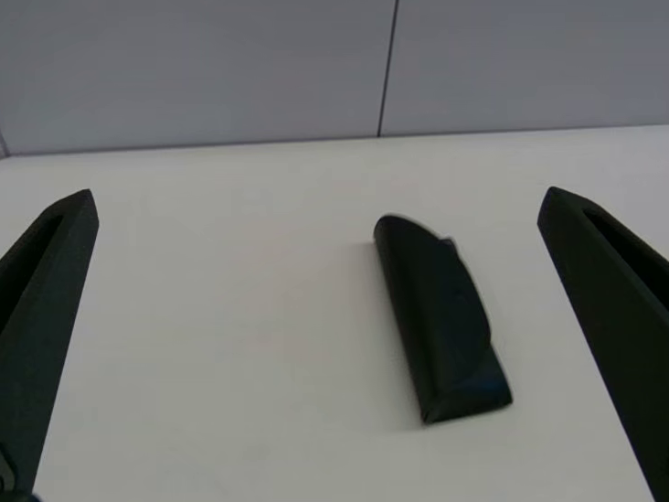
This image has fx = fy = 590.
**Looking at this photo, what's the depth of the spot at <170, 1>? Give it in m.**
Looks like 0.51 metres.

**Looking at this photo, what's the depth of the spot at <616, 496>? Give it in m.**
Looks like 0.41 metres.

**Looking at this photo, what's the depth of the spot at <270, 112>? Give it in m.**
Looks like 0.61 metres.

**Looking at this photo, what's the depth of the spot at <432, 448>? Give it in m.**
Looks like 0.42 metres.

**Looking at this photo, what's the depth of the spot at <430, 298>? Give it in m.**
Looks like 0.45 metres.

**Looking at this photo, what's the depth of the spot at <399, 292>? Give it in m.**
Looks like 0.48 metres.

